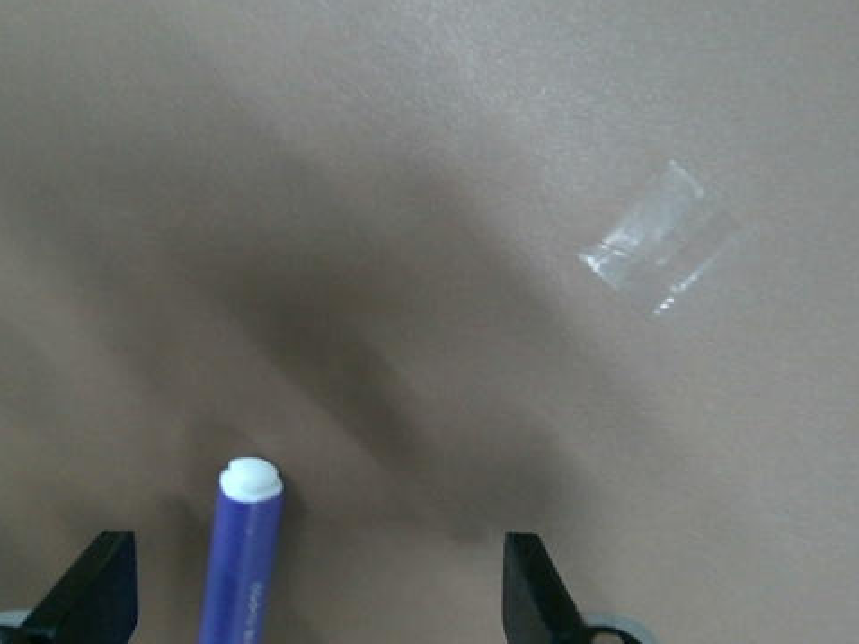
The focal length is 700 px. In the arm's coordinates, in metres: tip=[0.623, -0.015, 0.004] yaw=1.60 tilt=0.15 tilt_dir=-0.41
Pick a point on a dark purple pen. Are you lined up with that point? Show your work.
Dark purple pen: pixel (241, 590)
Where the gripper would land: (324, 531)
Gap right in the picture ≈ -0.019 m
Gap up in the picture ≈ -0.011 m
Picture right, in the arm's axes = (cos(yaw), sin(yaw)) = (cos(1.60), sin(1.60)) = (-0.029, 1.000)
Picture up, in the arm's axes = (-sin(yaw), cos(yaw)) = (-1.000, -0.029)
Move = gap right × picture right + gap up × picture up = -0.019 × (-0.029, 1.000) + (-0.011) × (-1.000, -0.029) = (0.012, -0.019) m
Goal = tip + move = (0.623, -0.015) + (0.012, -0.019) = (0.635, -0.034) m
Distance to move = √(0.012² + (-0.019)²) = 0.022 m
Lined up (within 0.02 m)? 0.022 ≥ 0.02, so no
